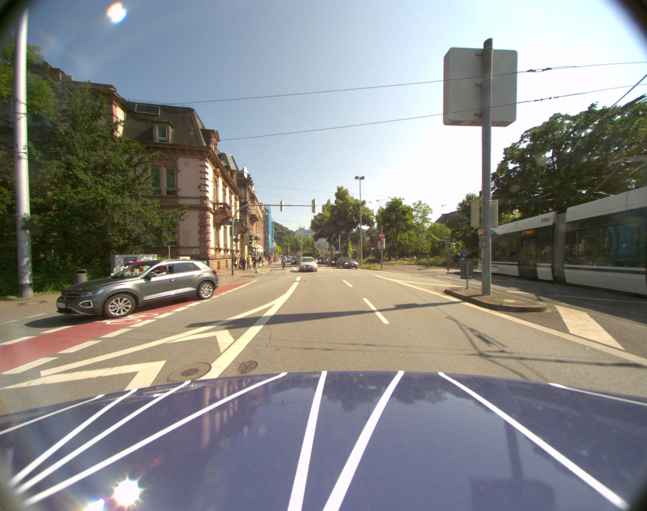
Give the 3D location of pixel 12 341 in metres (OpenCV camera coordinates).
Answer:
(-6.97, 1.87, 5.07)

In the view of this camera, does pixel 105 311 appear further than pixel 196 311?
No

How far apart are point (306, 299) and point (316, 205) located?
1243 cm

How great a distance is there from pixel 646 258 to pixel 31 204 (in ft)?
75.0

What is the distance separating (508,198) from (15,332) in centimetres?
4855

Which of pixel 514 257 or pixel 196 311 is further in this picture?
pixel 514 257

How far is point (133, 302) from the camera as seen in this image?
6.54 m

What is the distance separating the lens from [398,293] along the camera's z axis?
10792 millimetres

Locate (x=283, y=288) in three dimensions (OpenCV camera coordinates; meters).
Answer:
(-2.15, 1.58, 11.86)

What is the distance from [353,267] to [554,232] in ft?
59.0

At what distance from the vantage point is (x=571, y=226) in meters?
10.2

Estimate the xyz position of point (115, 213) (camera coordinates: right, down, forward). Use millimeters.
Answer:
(-9658, -2058, 10472)

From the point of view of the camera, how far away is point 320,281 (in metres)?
14.5

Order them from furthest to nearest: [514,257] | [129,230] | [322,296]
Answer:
[514,257]
[129,230]
[322,296]

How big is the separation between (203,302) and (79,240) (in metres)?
7.85

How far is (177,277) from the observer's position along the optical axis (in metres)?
7.58

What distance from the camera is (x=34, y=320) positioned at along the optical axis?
709cm

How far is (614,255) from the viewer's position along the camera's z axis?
813cm

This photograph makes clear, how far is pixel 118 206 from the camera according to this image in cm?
982

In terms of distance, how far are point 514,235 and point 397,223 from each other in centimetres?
3390

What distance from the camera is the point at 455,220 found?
59.3 metres

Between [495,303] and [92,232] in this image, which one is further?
[92,232]

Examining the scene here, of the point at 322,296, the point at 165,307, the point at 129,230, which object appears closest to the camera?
the point at 165,307
